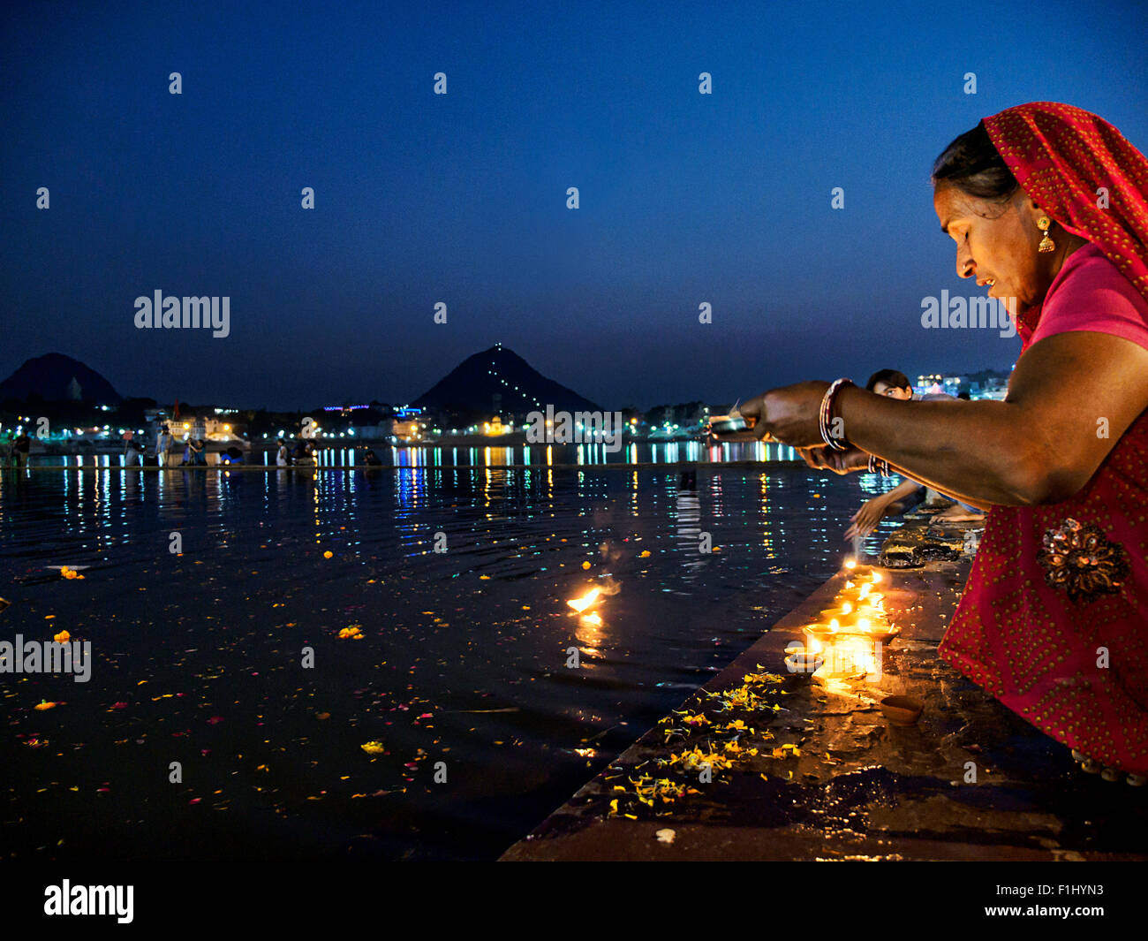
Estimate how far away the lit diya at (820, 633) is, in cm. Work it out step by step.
Edge pixels: (803, 630), (840, 630)
Actual span ≈ 20.8 cm
Span in pixels = 840 − 803 = 37 px
Focal length ≈ 710 px
Depth = focal length × actual span / span in pixels = 710 × 20.8 / 37 = 399.1 cm
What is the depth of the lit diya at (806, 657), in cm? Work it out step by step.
Edge pixels: (783, 659), (823, 659)
Actual span ≈ 22.5 cm
Span in pixels = 823 − 783 = 40 px
Depth = focal length × actual span / span in pixels = 710 × 22.5 / 40 = 399.4 cm
